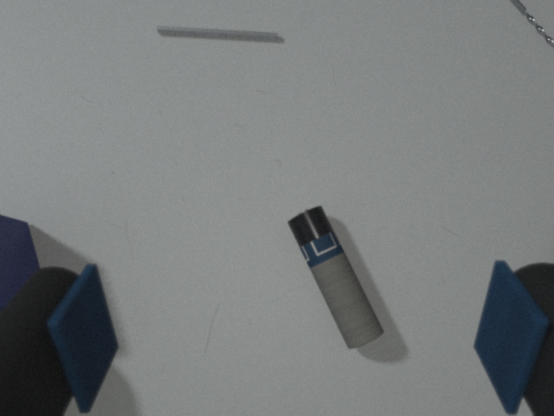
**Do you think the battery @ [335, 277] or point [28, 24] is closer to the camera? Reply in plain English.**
For the battery @ [335, 277] versus point [28, 24], closer to the camera is the battery @ [335, 277].

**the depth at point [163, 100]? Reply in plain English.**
The image puts point [163, 100] at a depth of 23.2 cm.

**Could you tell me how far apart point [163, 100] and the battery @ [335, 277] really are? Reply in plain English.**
The battery @ [335, 277] lies at a distance from point [163, 100] of about 12.7 cm.

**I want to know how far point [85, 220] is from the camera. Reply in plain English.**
Point [85, 220] sits 22.0 cm from the camera.

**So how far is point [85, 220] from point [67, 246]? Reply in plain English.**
In the real scene, point [85, 220] and point [67, 246] are separated by 1.5 cm, point to point.

